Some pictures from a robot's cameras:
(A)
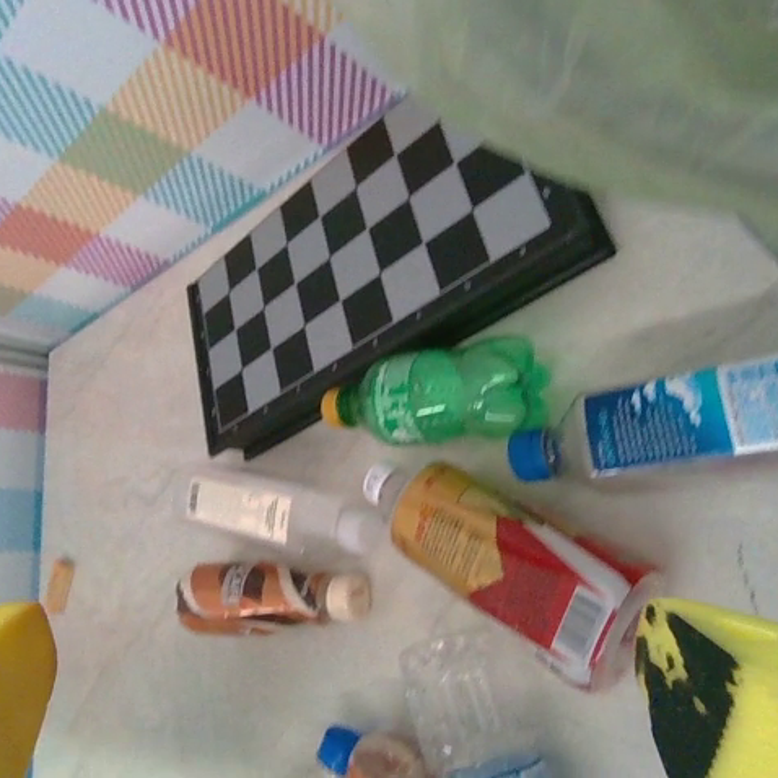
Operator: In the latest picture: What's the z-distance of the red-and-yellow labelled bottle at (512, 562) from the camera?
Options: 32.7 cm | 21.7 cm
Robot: 32.7 cm
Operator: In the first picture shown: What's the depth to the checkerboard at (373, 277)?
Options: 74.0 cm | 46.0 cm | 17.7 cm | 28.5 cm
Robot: 46.0 cm
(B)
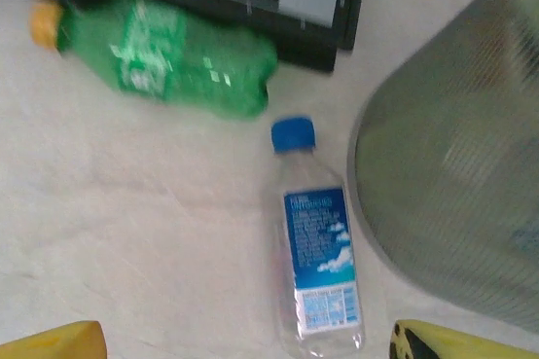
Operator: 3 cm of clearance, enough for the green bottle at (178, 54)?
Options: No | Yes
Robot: No
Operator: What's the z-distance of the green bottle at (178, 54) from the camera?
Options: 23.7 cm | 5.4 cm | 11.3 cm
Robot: 23.7 cm
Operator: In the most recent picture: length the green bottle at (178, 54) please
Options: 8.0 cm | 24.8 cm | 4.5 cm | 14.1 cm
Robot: 14.1 cm
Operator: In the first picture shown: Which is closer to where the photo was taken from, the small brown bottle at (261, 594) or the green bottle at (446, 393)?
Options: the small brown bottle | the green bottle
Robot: the green bottle
